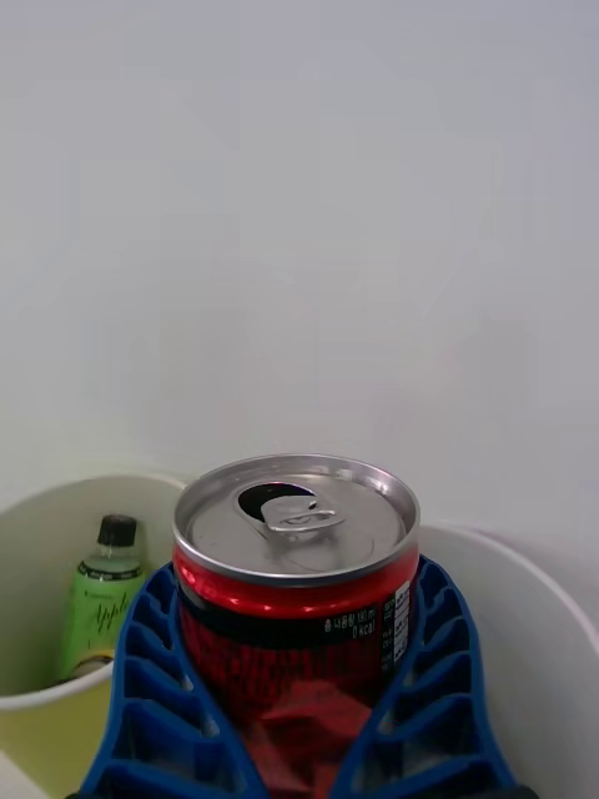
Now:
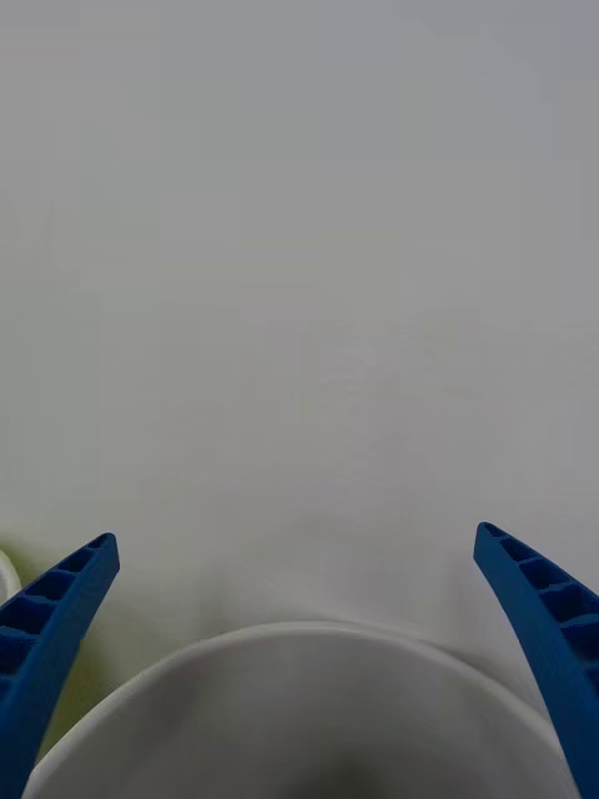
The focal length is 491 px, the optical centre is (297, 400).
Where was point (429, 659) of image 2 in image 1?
[465, 535]
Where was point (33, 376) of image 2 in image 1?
[208, 375]
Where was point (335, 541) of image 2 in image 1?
[403, 466]
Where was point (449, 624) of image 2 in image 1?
[476, 513]
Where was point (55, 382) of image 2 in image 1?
[223, 378]
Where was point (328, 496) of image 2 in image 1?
[398, 439]
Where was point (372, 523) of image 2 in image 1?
[425, 454]
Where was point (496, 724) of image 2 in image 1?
[505, 569]
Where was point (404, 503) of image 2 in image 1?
[444, 441]
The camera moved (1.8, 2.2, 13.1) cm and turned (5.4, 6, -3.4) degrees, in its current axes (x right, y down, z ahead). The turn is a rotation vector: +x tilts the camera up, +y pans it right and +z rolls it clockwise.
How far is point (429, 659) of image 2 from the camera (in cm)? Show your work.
Match in image 1: (465, 535)
Lens distortion: small
Without the rotation = (465, 535) rotated by (-5.4, -6, 3.4) degrees = (404, 590)
Disparity in y = 590 - 659 = -69 px
Pixels from centre = 590 - 400 = 190 px
Depth = (focal length · move down - pixels from centre · move ahead) / disparity = (491 · 2.2 - 190 · 13.1) / (-69) = (1080.2 - 2489) / (-69) = -1408.8 / (-69) = 20.4 cm
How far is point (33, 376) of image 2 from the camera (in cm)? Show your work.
Match in image 1: (208, 375)
Lens distortion: small
Without the rotation = (208, 375) rotated by (-5.4, -6, 3.4) degrees = (154, 414)
Disparity in x = 154 - 33 = 121 px
Pixels from centre = 154 - 297 = -143 px
Depth = (focal length · move right - pixels from centre · move ahead) / disparity = (491 · 1.8 - (-143) · 13.1) / 121 = (883.8 - (-1873.3)) / 121 = 2757.1 / 121 = 22.8 cm
